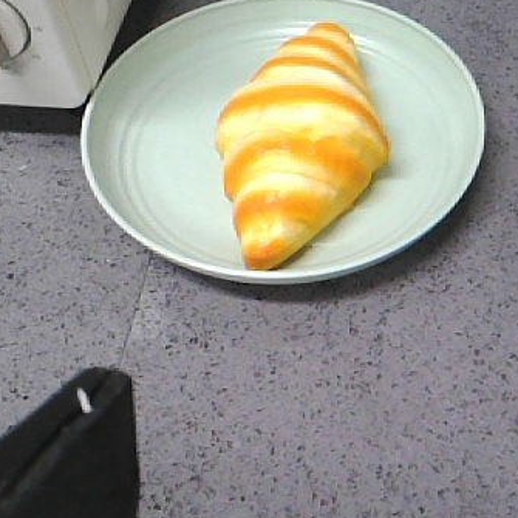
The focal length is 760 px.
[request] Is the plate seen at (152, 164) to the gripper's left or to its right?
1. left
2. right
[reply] 1. left
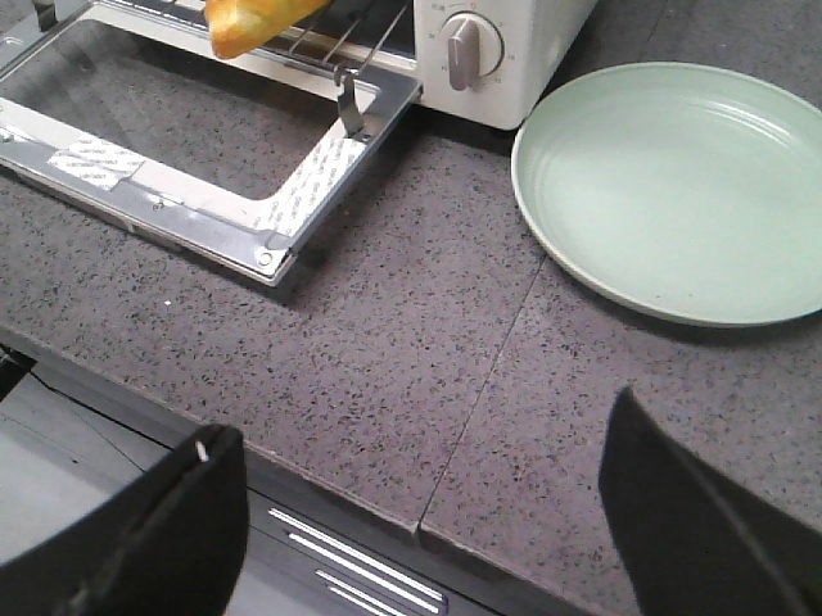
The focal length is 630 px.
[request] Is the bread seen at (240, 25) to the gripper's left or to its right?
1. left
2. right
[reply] 1. left
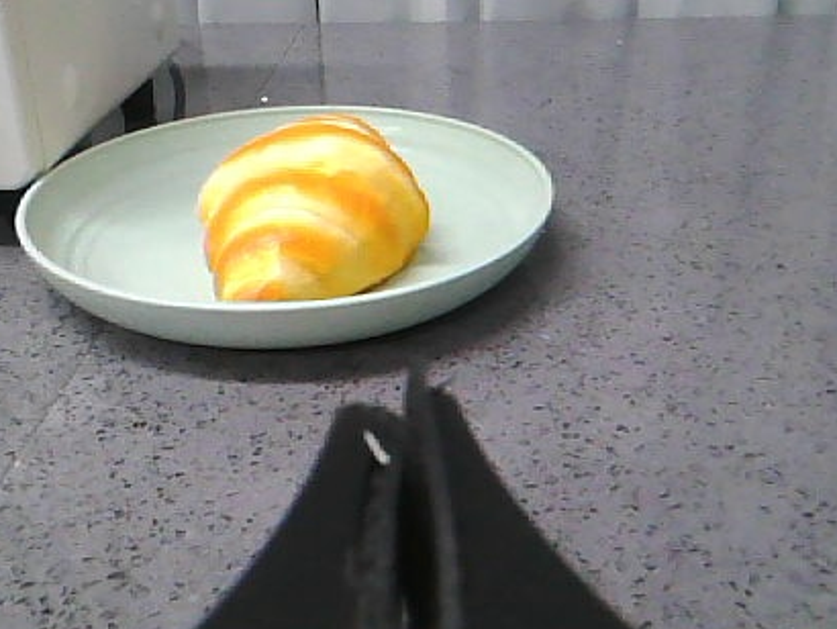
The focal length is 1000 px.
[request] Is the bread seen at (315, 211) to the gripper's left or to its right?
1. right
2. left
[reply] 2. left
